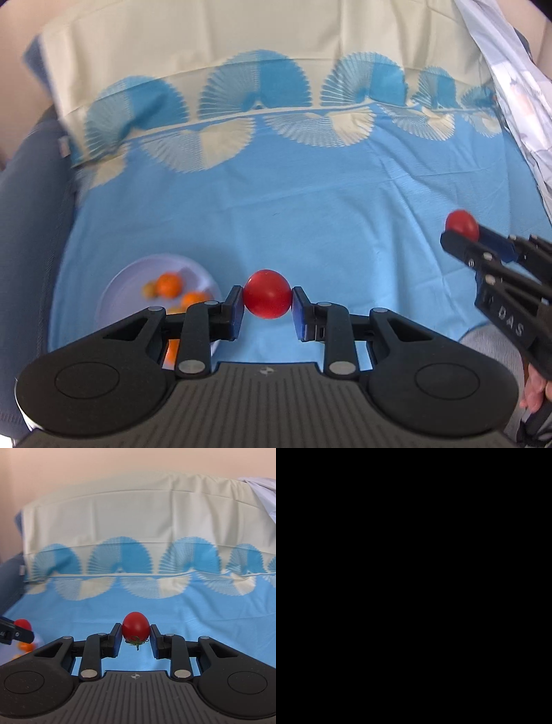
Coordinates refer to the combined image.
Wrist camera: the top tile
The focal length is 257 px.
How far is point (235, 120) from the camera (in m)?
0.54
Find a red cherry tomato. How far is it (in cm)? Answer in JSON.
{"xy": [268, 293], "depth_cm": 13.4}
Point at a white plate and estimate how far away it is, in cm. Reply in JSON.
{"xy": [128, 286], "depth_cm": 33.7}
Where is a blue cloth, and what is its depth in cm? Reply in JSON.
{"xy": [311, 207], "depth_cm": 42.0}
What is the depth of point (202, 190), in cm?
44.7
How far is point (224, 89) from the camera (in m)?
0.50
